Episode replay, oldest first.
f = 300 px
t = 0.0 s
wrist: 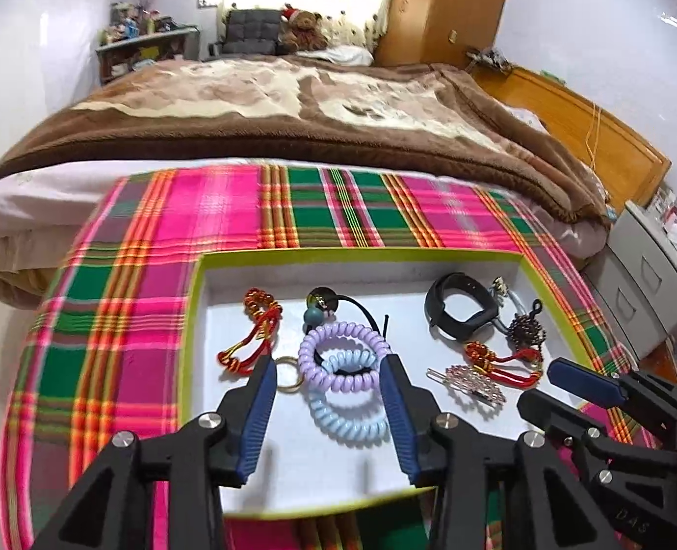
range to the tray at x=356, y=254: 20.9 centimetres
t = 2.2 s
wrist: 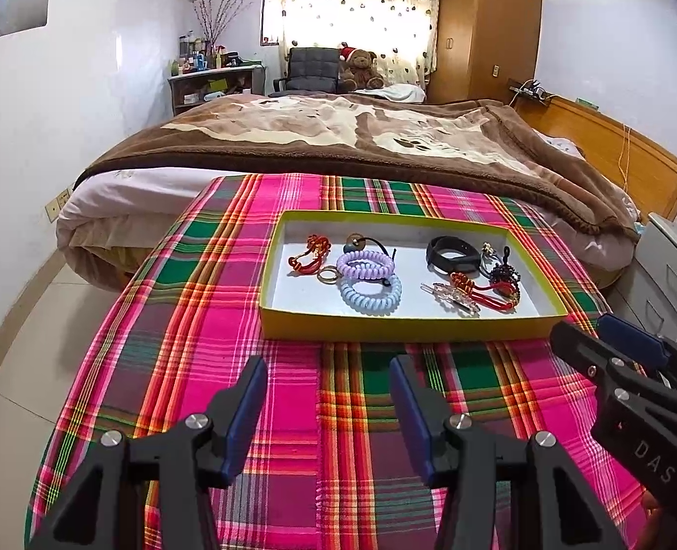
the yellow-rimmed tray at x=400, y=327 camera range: 21.6 centimetres
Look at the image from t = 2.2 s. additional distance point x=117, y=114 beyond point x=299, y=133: 39.1 centimetres
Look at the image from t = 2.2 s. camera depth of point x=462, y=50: 157.4 centimetres
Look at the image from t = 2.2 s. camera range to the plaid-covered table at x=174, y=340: 21.2 centimetres
